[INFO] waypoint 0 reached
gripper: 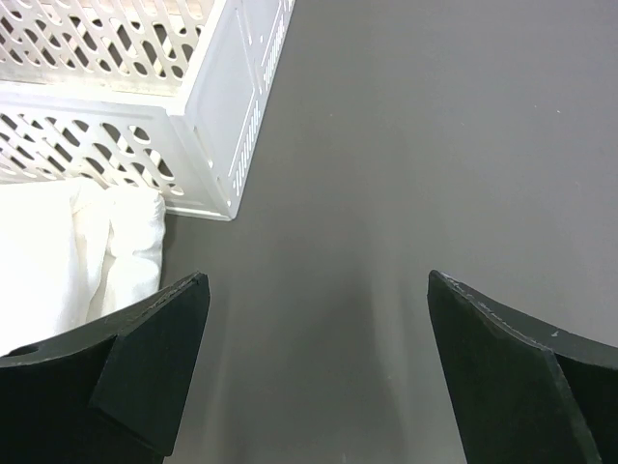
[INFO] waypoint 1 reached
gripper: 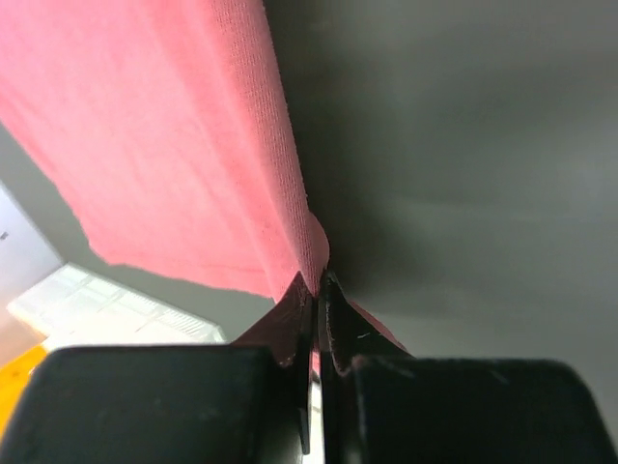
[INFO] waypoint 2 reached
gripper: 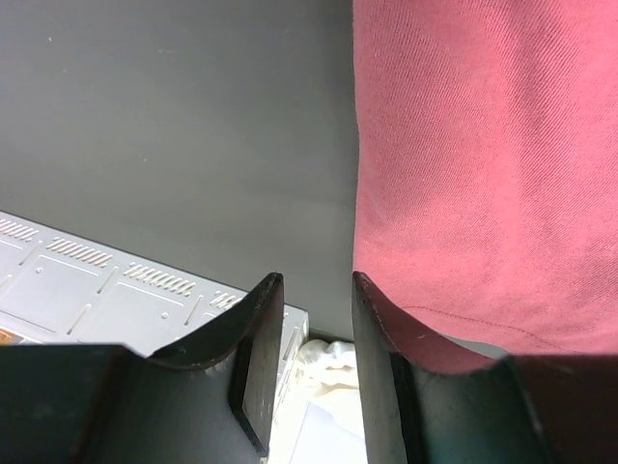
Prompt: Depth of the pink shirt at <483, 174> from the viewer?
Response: About 126 mm.

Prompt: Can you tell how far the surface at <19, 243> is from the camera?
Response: About 326 mm.

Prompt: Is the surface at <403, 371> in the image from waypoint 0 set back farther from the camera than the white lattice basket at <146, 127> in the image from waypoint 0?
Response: Yes.

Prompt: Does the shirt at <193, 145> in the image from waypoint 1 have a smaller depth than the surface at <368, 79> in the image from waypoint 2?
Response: No.

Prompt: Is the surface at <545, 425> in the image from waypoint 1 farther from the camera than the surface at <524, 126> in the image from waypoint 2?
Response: No.

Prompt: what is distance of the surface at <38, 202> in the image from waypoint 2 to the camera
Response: About 303 mm.

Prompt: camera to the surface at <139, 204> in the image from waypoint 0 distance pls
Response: About 187 mm.

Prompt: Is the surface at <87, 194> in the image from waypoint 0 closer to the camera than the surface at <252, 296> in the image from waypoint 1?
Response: Yes.

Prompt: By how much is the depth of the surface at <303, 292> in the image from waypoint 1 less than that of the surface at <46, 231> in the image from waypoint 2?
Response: 214 mm.

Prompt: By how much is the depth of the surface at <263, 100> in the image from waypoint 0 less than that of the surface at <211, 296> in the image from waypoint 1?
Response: 92 mm.

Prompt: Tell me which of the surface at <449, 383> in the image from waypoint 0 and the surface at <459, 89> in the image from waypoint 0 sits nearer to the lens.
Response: The surface at <449, 383> in the image from waypoint 0.

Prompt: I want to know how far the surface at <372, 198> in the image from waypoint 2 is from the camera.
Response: About 150 mm.

